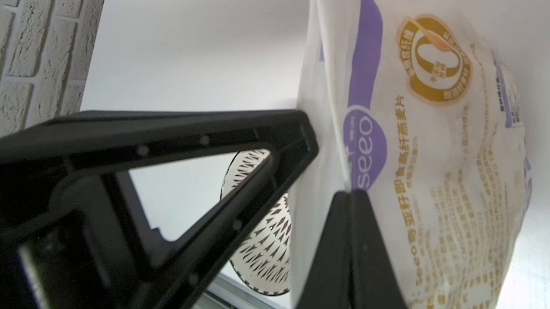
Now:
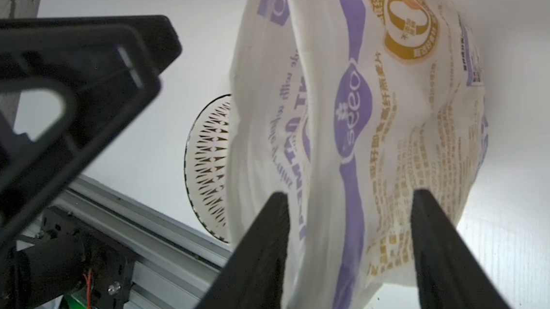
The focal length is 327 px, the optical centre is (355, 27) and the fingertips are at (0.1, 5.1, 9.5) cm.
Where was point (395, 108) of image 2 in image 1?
[416, 152]
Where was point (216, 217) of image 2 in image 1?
[259, 275]
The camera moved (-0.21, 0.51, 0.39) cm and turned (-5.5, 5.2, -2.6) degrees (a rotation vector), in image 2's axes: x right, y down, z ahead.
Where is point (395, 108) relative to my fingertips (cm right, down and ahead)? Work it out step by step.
Match in image 1: (416, 152)
Lens distortion: small, but non-square pixels can throw off triangulation
Estimated depth ≈ 13.4 cm
Right of the camera ≈ 1.7 cm
Down from the camera ≈ 3.1 cm
Offset = (right, down, depth) − fingertips = (1.7, 3.1, 13.4) − (0.1, 5.1, 9.5) = (1.6, -2.0, 3.9) cm
Between the fingers? no
